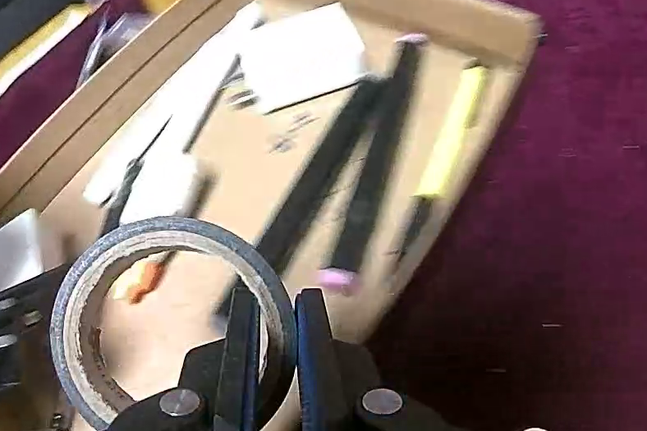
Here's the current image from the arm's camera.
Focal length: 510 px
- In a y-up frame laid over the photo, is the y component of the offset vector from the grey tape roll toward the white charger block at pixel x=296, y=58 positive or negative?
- positive
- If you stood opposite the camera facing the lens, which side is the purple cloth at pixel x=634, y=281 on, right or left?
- left
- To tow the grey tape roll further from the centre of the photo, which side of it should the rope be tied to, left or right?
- left
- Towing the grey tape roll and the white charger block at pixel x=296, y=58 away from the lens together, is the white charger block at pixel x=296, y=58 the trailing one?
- no
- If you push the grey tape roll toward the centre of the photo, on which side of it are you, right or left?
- left
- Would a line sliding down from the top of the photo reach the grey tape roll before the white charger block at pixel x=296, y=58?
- no
